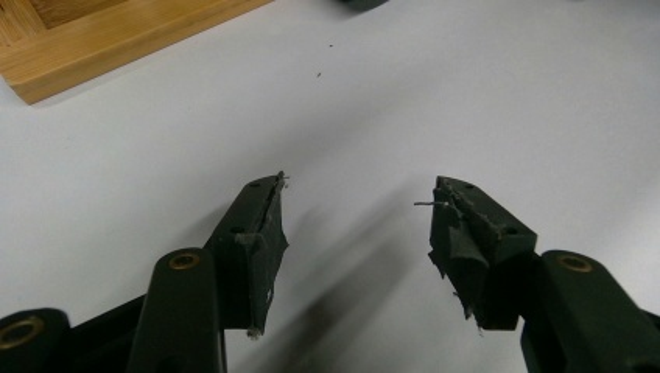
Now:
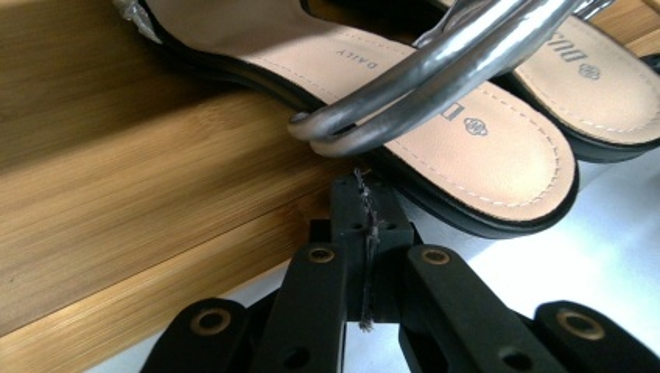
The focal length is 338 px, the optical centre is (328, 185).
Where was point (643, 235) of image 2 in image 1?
out of view
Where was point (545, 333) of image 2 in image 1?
on the gripper
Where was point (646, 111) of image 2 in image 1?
out of view
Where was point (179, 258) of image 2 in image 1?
out of view
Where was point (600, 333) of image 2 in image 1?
on the gripper
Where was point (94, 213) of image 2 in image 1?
out of view
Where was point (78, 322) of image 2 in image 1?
out of view
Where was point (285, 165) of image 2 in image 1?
out of view
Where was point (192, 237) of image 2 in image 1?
out of view
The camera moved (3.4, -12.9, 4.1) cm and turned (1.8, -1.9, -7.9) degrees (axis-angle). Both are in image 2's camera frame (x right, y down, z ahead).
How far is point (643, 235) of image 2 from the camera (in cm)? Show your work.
In image 1: out of view, so can't triangulate
Estimated depth ≈ 16.0 cm
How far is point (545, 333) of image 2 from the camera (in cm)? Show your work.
In image 1: it moves with the camera, so can't triangulate
Estimated depth ≈ 5.7 cm
